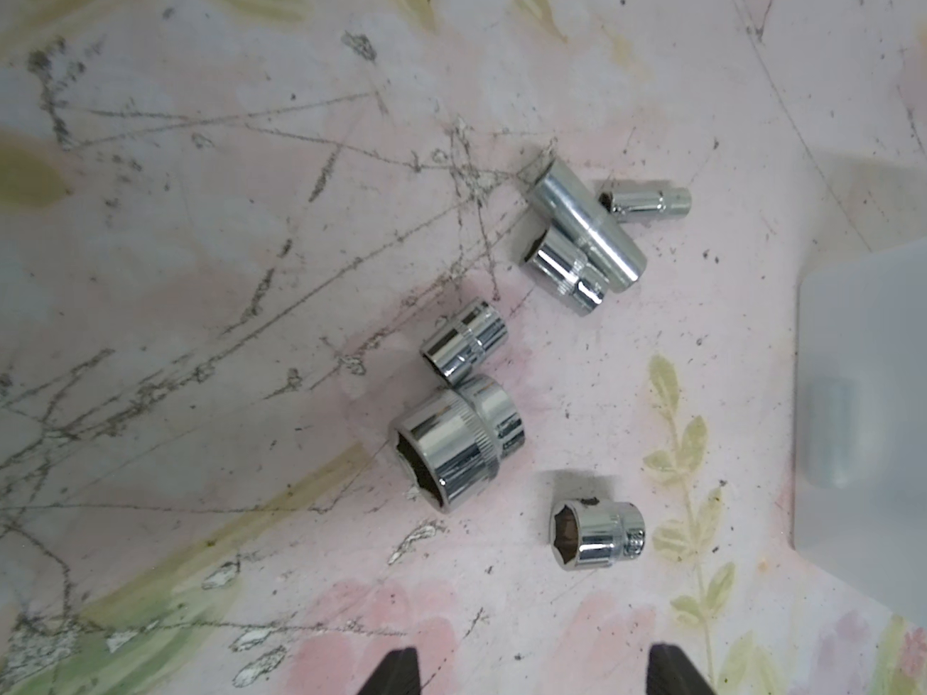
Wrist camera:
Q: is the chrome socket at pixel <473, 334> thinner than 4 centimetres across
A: yep
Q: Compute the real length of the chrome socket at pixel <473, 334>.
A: ~2.6 centimetres
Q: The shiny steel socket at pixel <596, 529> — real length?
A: ~3.4 centimetres
